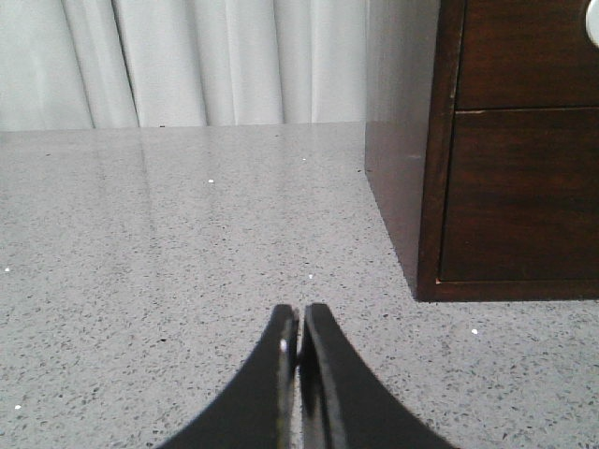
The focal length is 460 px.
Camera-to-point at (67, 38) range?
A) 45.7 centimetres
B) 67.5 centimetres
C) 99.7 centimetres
B
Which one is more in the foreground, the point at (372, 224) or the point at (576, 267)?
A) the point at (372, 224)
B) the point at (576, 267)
B
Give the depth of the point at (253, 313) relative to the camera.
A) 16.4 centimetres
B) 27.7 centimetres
B
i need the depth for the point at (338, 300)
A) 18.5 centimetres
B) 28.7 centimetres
B
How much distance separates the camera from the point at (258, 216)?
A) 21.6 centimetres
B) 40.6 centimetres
B
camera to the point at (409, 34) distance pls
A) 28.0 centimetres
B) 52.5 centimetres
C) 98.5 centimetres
A
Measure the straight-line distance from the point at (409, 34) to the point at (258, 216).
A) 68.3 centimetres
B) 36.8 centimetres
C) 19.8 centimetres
C
